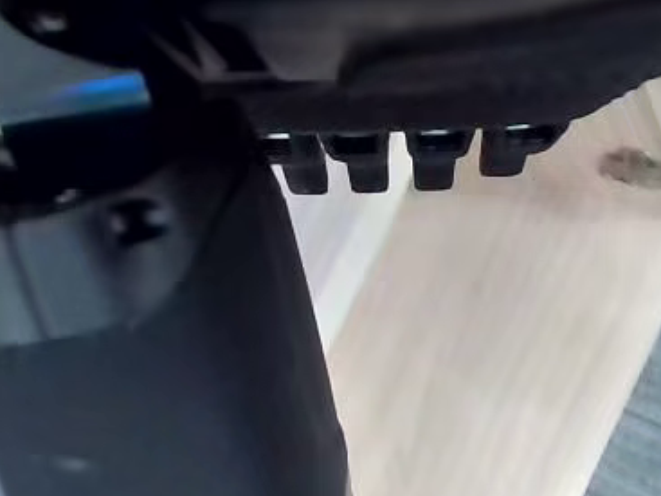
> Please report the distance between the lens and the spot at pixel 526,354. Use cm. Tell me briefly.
Roughly 49.5 cm.
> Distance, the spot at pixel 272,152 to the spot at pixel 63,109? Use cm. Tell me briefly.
About 6.0 cm apart.
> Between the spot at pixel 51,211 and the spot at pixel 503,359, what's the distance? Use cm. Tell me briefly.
Close to 50.5 cm.
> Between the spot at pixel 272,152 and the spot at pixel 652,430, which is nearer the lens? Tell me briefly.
the spot at pixel 272,152
